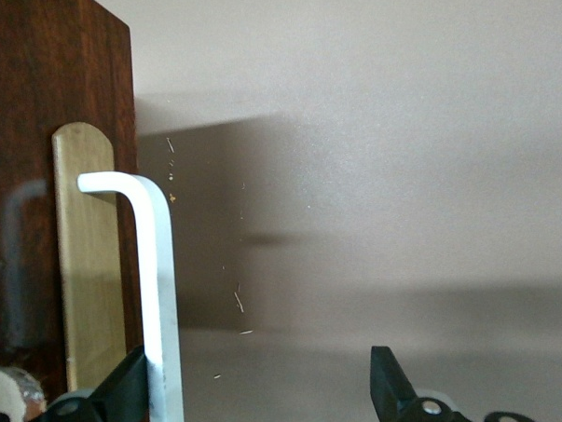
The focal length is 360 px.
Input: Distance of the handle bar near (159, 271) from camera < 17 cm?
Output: yes
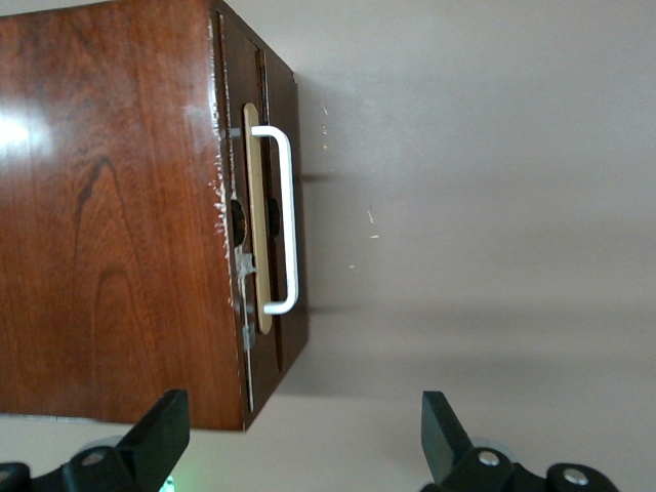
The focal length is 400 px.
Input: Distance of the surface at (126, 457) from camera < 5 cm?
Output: no
